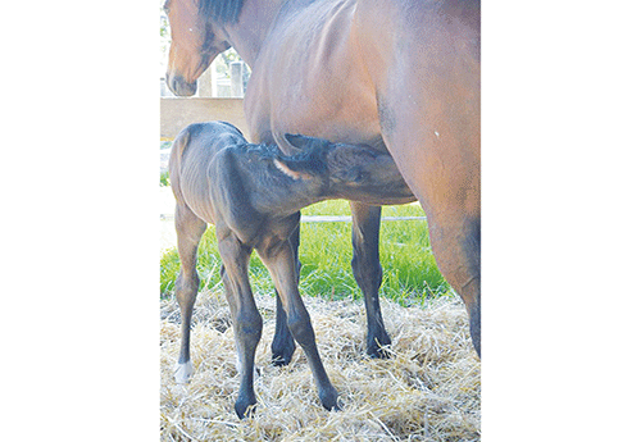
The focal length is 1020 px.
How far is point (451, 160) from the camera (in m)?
2.751
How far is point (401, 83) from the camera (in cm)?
282.0
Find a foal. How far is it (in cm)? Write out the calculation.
Position in the image: (262, 224)
Edge pixels: (236, 411), (287, 135)
Size in pixels = sqrt((287 - 236)^2 + (411 - 135)^2) = 281 px
Physical size: about 97.0 cm
Distance = focal length * physical size / size in pixels = 1020 * 97.0 / 281 = 352.1 cm
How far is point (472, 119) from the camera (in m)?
2.725
